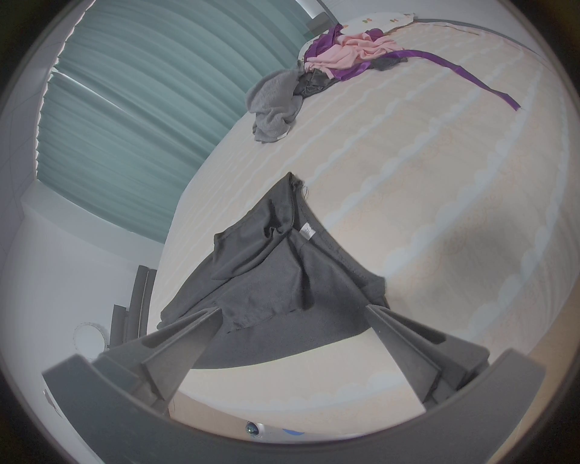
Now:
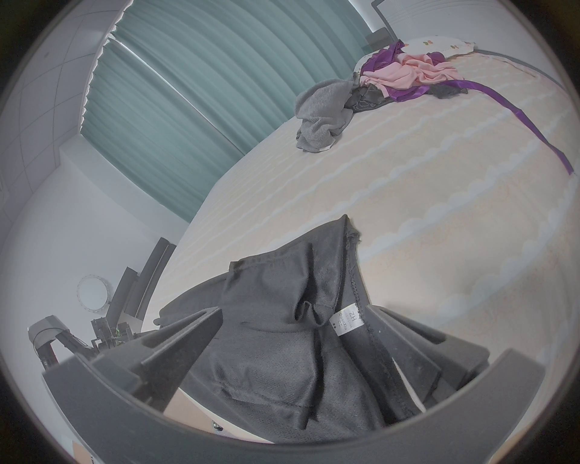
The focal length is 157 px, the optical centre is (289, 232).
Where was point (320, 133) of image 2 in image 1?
[275, 122]
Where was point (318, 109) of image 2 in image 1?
[269, 100]
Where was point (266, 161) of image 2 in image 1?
[228, 161]
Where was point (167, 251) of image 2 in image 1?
[149, 277]
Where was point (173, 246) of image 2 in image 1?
[154, 270]
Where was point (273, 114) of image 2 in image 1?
[225, 115]
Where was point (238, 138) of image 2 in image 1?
[194, 146]
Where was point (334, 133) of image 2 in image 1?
[288, 120]
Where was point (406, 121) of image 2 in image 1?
[352, 96]
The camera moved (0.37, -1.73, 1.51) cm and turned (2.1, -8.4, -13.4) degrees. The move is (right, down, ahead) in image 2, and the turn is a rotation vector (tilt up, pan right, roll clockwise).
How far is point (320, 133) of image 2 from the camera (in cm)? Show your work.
In image 1: (275, 122)
Lens distortion: too large to triangulate
Depth ~ 28.0 cm
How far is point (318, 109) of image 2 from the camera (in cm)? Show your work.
In image 1: (269, 100)
Lens distortion: too large to triangulate
Depth ~ 29.0 cm
